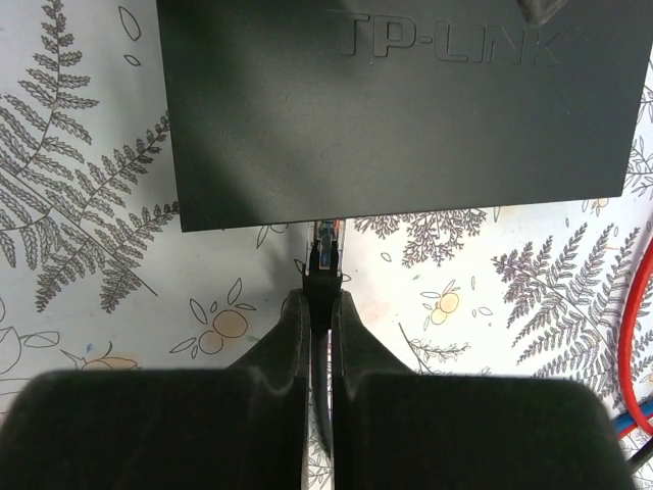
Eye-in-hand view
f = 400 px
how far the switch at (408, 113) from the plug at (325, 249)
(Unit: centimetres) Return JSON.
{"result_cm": 4.9}

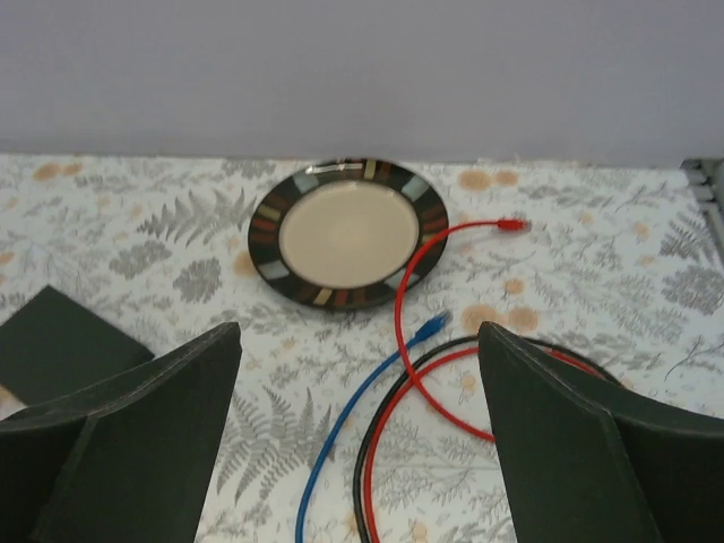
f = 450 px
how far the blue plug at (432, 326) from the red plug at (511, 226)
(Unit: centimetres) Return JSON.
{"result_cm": 15.9}

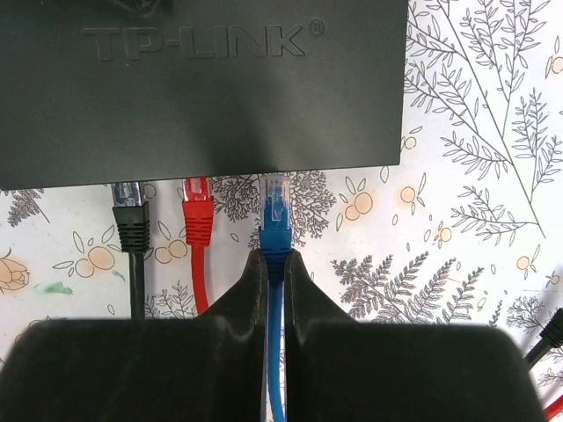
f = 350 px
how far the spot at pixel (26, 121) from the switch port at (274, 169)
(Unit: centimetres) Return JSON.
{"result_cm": 9.2}

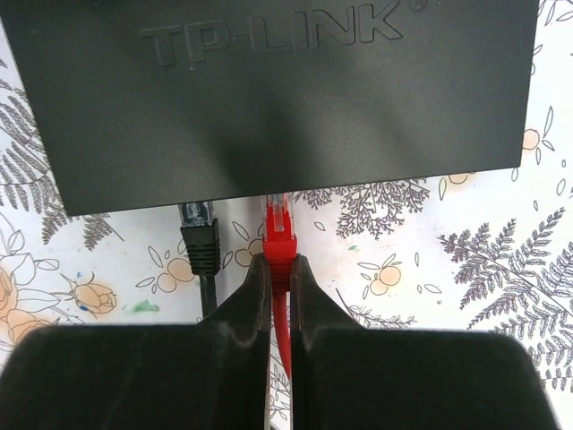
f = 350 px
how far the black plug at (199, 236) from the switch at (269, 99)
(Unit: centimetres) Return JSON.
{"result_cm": 5.9}

